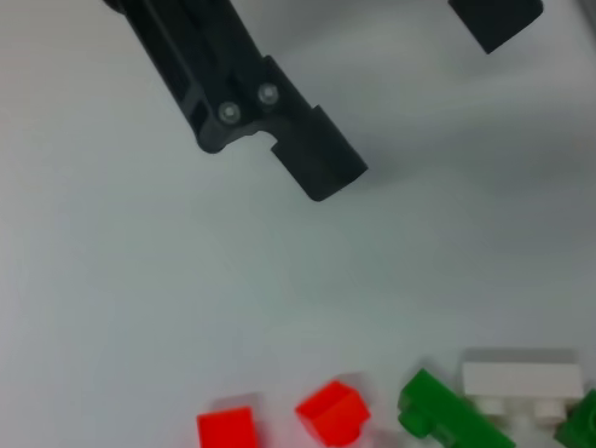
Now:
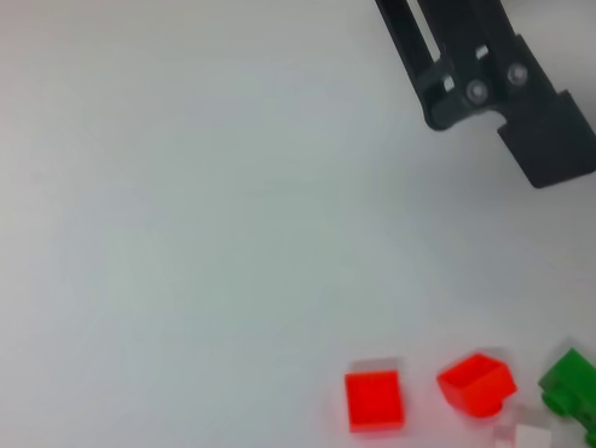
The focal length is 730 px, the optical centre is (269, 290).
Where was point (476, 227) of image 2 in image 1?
[332, 252]
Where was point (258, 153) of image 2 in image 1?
[111, 192]
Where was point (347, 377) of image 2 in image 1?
[199, 417]
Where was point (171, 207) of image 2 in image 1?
[20, 254]
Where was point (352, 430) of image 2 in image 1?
out of view
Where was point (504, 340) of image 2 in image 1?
[363, 365]
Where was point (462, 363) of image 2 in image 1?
[317, 393]
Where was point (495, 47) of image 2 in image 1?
[254, 74]
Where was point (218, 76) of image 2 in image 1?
[69, 117]
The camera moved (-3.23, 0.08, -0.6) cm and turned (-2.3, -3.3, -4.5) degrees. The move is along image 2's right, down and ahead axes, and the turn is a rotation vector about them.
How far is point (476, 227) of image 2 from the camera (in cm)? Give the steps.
Same point in image 1: (332, 252)
Lens distortion: small
Without the rotation = (332, 252) rotated by (2.3, 3.3, 4.5) degrees = (379, 229)
Disparity in x = 379 − 476 = -97 px
Pixels from centre = 379 − 269 = 110 px
Depth = (focal length × move right − pixels from centre × move ahead) / disparity = (730 × (-3.23) − 110 × (-0.6)) / (-97) = (-2357.9 − (-66)) / (-97) = -2291.9 / (-97) = 23.6 cm
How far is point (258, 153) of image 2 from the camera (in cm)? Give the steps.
Same point in image 1: (111, 192)
Lens distortion: small
Without the rotation = (111, 192) rotated by (2.3, 3.3, 4.5) degrees = (163, 153)
Disparity in x = 163 − 258 = -95 px
Pixels from centre = 163 − 269 = -106 px
Depth = (focal length × move right − pixels from centre × move ahead) / disparity = (730 × (-3.23) − (-106) × (-0.6)) / (-95) = (-2357.9 − 63.6) / (-95) = -2421.5 / (-95) = 25.5 cm
